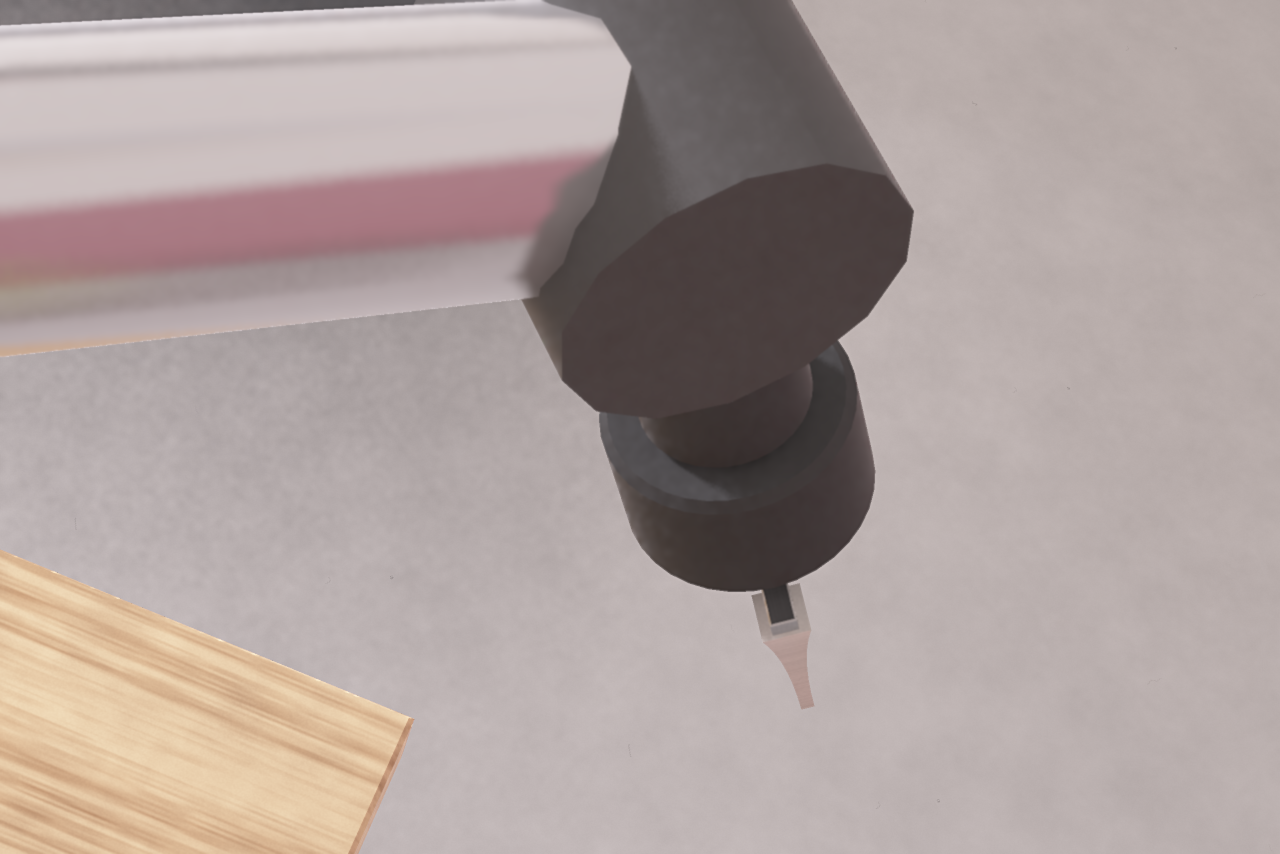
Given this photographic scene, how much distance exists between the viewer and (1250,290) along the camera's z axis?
2.65 meters

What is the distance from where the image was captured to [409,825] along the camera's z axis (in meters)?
2.19

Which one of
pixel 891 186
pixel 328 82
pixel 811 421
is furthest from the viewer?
pixel 811 421

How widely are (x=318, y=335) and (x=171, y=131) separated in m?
1.59

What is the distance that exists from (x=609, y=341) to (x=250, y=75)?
129 mm

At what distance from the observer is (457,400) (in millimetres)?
2407

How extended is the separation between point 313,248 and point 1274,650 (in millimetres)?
1682

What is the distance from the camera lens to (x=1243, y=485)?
252.8 cm

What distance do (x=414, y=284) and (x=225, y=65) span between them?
3.00 inches

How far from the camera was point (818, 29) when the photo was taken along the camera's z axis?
2.71 metres

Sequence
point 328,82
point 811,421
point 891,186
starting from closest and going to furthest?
point 328,82 < point 891,186 < point 811,421

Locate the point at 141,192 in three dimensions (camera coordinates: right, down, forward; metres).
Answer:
(-0.114, -0.054, 0.817)

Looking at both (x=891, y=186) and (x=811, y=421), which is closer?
(x=891, y=186)

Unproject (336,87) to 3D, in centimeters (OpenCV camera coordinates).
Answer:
(-7.3, -8.1, 85.3)

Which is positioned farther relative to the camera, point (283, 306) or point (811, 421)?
point (811, 421)

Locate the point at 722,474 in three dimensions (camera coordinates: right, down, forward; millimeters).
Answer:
(24, 14, 1039)

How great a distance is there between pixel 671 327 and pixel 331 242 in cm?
11.2

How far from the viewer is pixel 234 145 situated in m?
0.83

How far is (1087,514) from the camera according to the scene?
2.48 metres

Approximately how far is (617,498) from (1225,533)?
43.9 cm

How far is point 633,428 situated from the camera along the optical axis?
41.50 inches

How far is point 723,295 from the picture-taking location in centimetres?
92.5
